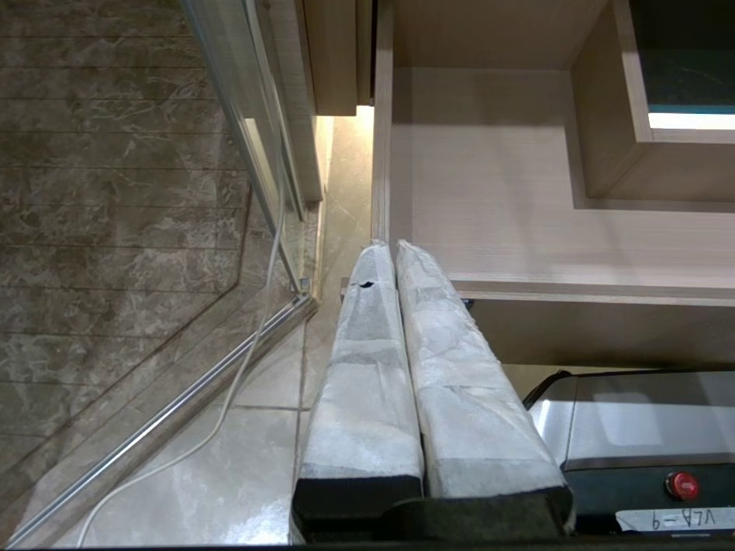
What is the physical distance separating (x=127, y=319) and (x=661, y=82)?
810 mm

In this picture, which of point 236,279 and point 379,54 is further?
point 236,279

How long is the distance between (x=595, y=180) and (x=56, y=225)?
79.3cm

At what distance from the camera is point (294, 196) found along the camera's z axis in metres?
0.723

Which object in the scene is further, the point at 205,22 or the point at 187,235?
the point at 187,235

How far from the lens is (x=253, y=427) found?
711mm

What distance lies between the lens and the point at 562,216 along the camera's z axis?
57.9 centimetres

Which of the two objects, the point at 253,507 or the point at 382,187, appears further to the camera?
the point at 253,507

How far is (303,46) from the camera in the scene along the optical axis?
54.2 cm

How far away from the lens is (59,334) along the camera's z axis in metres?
0.729

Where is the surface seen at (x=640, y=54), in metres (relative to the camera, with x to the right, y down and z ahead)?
(0.359, -0.292, 0.680)

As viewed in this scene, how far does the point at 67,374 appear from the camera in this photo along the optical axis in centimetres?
70.8

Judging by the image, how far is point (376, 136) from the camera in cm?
49.8

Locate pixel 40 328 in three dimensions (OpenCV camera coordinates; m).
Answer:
(-0.492, 0.079, 0.730)

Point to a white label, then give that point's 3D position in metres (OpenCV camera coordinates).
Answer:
[678,519], at (0.296, 0.234, 0.487)

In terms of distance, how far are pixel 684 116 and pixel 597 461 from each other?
44.7 cm

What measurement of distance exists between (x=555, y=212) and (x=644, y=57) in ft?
0.925

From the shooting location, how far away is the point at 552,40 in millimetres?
594

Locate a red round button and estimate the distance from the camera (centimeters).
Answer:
(683, 483), 48.5 centimeters
